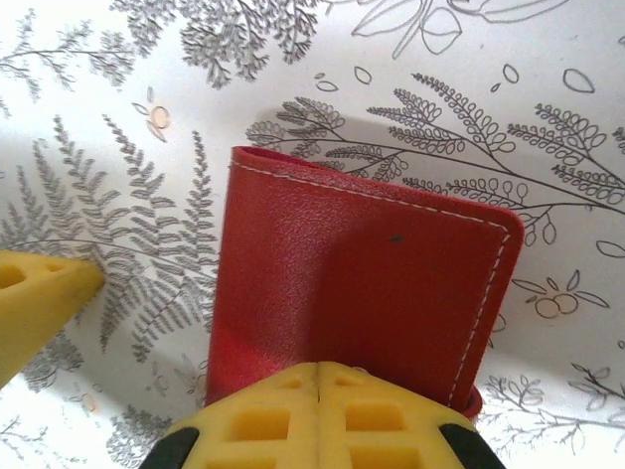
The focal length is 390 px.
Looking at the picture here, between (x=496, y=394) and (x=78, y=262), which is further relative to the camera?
(x=78, y=262)

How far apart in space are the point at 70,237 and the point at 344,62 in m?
0.14

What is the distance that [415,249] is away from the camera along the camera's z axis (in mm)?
85

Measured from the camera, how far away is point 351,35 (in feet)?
0.32

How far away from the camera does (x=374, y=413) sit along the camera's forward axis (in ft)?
0.23

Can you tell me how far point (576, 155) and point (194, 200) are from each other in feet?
0.36

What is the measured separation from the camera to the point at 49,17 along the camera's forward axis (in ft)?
0.48

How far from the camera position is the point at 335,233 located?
0.09m

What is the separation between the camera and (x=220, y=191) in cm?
12.7

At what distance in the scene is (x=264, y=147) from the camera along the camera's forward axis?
116 millimetres

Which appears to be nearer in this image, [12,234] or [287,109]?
[287,109]

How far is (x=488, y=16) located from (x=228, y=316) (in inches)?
4.00

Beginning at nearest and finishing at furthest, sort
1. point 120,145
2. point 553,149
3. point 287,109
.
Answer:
point 553,149
point 287,109
point 120,145

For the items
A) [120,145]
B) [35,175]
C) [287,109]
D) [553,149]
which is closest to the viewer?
[553,149]

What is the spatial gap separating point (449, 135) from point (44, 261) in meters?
0.15

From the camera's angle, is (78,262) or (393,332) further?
(78,262)

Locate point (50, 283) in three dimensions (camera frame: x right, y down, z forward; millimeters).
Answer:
(-95, 18, 139)

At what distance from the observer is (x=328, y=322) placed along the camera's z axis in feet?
0.32

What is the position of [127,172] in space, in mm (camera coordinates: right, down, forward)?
(-69, -23, 143)

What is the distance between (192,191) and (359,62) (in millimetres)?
69

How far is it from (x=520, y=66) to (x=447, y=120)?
0.02 meters

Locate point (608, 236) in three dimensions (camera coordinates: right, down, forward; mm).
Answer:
(65, 1, 84)

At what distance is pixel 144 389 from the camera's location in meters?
0.17
